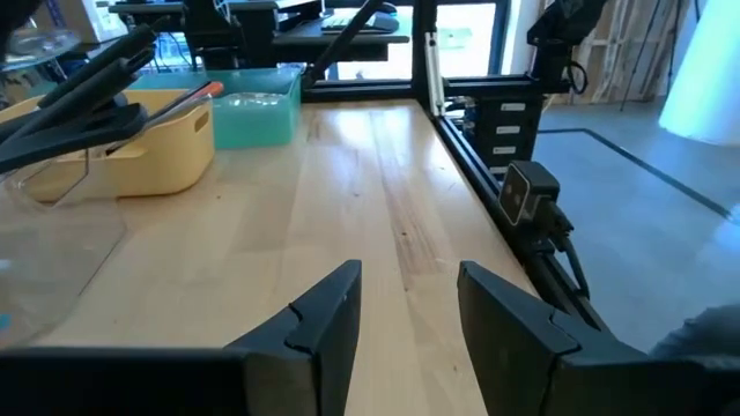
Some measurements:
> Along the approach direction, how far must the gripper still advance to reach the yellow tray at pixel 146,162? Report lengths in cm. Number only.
27.1
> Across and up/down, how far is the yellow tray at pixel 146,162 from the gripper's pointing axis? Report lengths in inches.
left by 9.4 and down by 1.0
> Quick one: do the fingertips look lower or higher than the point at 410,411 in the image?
higher
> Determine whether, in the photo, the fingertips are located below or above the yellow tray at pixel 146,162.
below
